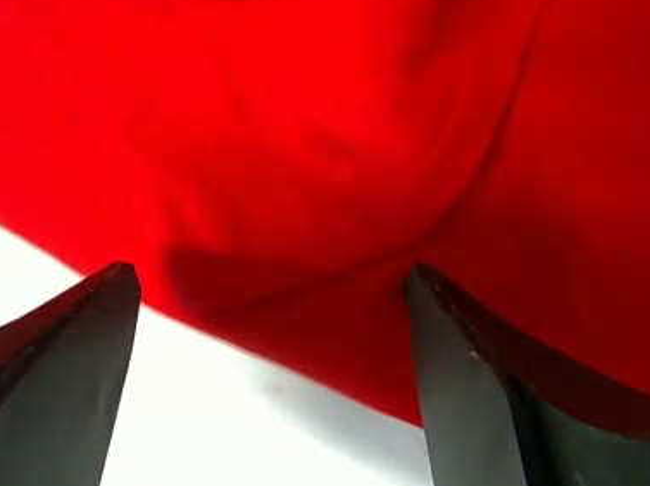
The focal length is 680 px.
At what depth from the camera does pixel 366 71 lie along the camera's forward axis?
0.466 ft

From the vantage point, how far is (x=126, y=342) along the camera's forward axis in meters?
0.139

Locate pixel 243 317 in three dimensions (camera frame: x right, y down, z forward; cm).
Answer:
(-2.0, 1.8, 16.4)

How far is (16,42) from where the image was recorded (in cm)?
18.1

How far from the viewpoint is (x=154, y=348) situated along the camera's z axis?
0.214 metres

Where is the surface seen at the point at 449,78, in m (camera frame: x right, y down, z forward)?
(0.026, -0.034, 0.139)

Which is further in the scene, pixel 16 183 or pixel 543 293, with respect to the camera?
pixel 16 183

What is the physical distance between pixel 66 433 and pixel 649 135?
11.6 centimetres

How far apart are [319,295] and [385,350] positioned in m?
0.020

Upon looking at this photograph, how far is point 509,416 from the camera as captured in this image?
80 millimetres

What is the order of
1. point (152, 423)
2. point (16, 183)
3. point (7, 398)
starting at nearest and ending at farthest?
point (7, 398)
point (16, 183)
point (152, 423)

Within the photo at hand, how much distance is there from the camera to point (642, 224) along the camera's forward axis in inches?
5.21

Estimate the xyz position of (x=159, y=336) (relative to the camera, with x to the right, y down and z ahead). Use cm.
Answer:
(-5.2, 2.9, 21.1)

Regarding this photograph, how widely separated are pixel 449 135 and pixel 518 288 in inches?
1.40

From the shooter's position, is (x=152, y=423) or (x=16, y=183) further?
(x=152, y=423)

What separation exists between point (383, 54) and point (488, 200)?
0.038 meters

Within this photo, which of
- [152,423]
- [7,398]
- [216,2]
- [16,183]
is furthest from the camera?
[152,423]

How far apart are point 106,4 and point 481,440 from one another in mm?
137

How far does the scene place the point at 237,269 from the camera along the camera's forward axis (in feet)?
0.534

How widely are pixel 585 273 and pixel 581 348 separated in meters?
0.016

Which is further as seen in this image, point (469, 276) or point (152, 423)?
point (152, 423)

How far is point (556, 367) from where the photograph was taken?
91 millimetres

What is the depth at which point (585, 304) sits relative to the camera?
0.140 m
